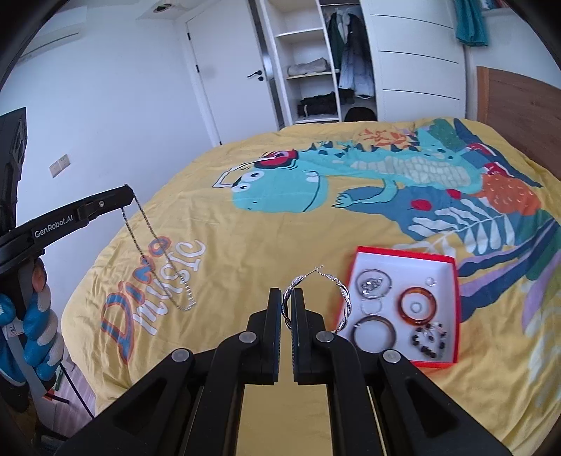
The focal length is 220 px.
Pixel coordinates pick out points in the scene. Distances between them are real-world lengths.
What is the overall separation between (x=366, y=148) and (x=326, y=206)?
0.448m

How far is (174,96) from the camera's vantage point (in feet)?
5.480

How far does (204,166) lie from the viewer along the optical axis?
105.0 centimetres

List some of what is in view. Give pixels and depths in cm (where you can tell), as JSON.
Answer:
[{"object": "twisted silver hoop earring", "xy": [342, 298]}, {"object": "beaded bracelet", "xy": [428, 340]}, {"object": "red jewelry box", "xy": [452, 309], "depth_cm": 27.2}, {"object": "amber bangle", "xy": [418, 303]}]

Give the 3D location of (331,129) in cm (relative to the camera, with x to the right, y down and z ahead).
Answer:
(24.8, -58.9, 104.2)

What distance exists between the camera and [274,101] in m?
1.761

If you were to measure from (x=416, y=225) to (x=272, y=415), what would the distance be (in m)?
0.485

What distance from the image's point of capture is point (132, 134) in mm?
1337

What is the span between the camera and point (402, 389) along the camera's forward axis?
0.049 m

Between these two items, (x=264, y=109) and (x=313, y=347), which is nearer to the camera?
(x=313, y=347)

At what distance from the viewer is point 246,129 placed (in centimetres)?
208.8

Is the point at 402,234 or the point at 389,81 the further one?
the point at 389,81

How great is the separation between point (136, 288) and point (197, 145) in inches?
84.08

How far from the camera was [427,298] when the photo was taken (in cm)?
32.1

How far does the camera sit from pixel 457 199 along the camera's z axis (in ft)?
1.551

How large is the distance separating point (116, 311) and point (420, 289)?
2.331 feet

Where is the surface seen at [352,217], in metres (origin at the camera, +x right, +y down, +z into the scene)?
(0.166, -0.054, 0.513)

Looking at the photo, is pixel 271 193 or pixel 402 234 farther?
pixel 271 193
